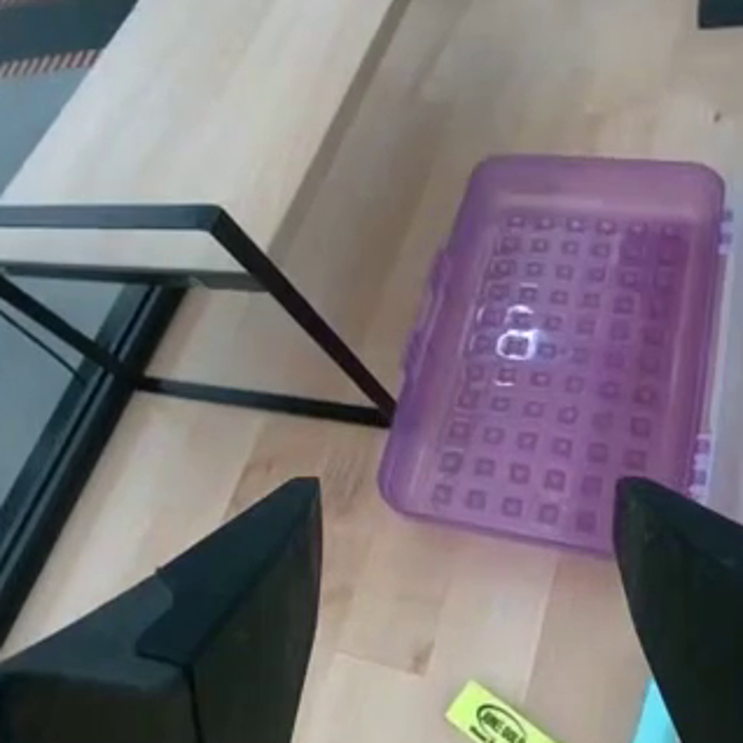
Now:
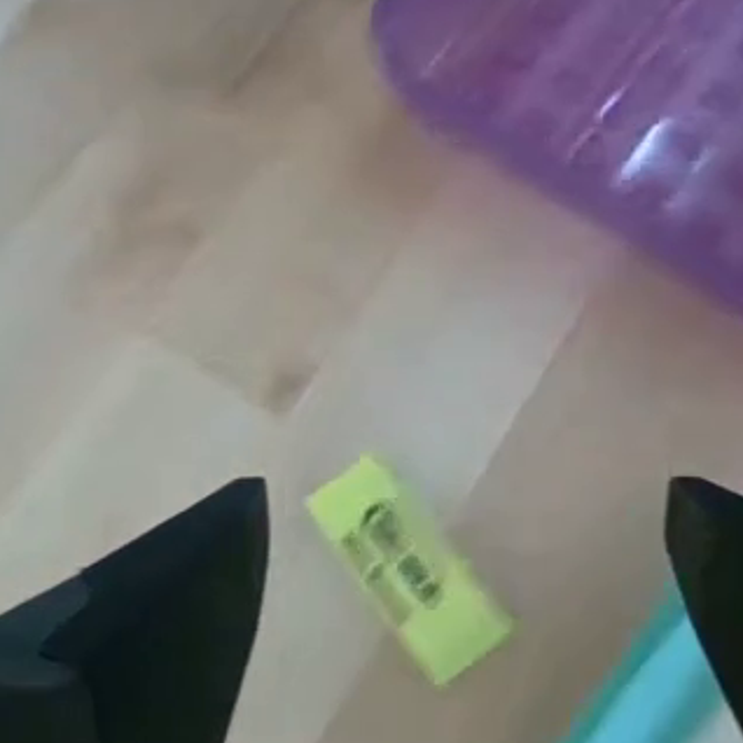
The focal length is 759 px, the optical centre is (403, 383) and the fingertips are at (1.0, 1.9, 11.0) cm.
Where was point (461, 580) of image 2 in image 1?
[535, 733]
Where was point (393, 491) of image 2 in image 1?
[489, 697]
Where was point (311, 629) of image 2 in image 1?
out of view
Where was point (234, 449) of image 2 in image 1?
[402, 700]
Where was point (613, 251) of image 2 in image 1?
[556, 555]
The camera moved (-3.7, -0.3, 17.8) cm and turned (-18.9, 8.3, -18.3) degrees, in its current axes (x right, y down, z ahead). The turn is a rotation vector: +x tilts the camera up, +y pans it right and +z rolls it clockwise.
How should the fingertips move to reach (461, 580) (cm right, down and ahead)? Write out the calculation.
Same point in image 1: (535, 733)
Lens distortion: small
With the camera's turn undone = (535, 733) rotated by (18.9, -8.3, 18.3) degrees = (350, 467)
Shift in y = 467 − 580 = -113 px
Pixels from centre = 467 − 383 = 84 px
Depth = (focal length × move down − pixels from centre × move ahead) ÷ shift = (759 × (-0.3) − 84 × 17.8) ÷ (-113) = (-227.7 − 1495.2) ÷ (-113) = -1722.9 ÷ (-113) = 15.2 cm
Right of the camera = (x − centre x) × depth ÷ focal length = (461 − 403) × 15.2 ÷ 759 = 1.2 cm
Down from the camera = (y − centre y) × depth ÷ focal length = (580 − 383) × 15.2 ÷ 759 = 3.9 cm
Offset = (right, down, depth) − fingertips = (1.2, 3.9, 15.2) − (1.0, 1.9, 11.0) = (0.2, 2.0, 4.2) cm
Between the fingers? no
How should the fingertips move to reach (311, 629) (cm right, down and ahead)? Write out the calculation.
Same point in image 1: out of view, so can't triangulate
Depth ≈ 16.6 cm
Right of the camera = (x − centre x) × depth ÷ focal length = (311 − 403) × 16.6 ÷ 759 = -2.0 cm
Down from the camera = (y − centre y) × depth ÷ focal length = (629 − 383) × 16.6 ÷ 759 = 5.4 cm
Offset = (right, down, depth) − fingertips = (-2.0, 5.4, 16.6) − (1.0, 1.9, 11.0) = (-3.0, 3.5, 5.6) cm
Between the fingers? no
